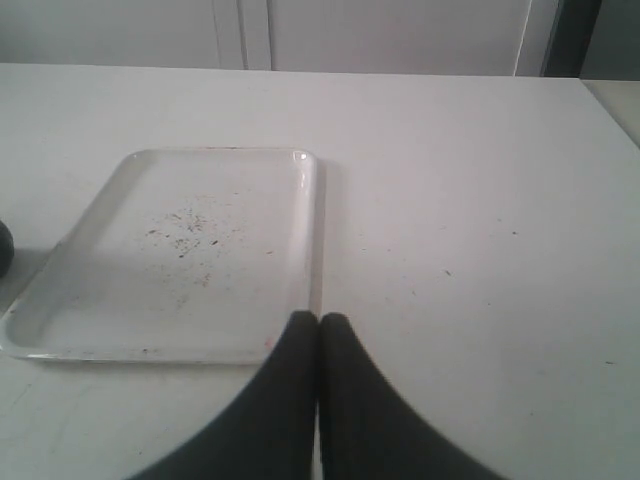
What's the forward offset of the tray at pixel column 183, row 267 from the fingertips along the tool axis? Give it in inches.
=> 9.3 inches
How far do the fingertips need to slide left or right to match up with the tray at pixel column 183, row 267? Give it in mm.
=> left: 99 millimetres
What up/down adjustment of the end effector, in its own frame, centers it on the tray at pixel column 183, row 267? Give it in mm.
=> down: 93 millimetres
